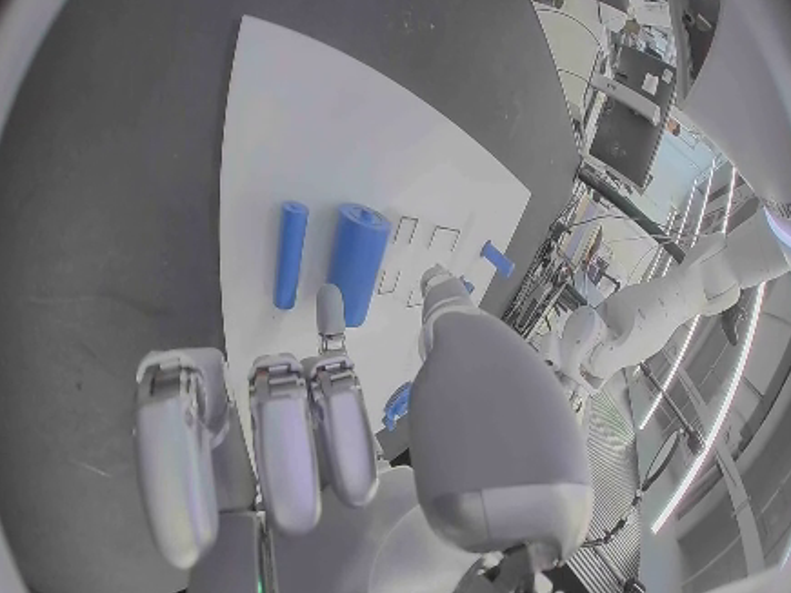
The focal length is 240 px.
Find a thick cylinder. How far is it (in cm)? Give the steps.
Position in the image: (359, 264)
Endpoints: (329, 262), (378, 269)
Span in the image = sqrt((378 - 329)**2 + (269 - 262)**2) = 49 px
Physical span ~ 2.9 cm
Depth = focal length * physical span / span in the image = 240 * 2.9 / 49 = 14.2 cm
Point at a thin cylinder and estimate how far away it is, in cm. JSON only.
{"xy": [288, 251], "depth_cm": 12.1}
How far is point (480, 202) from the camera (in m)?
0.24
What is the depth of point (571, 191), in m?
0.52
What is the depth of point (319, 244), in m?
0.15
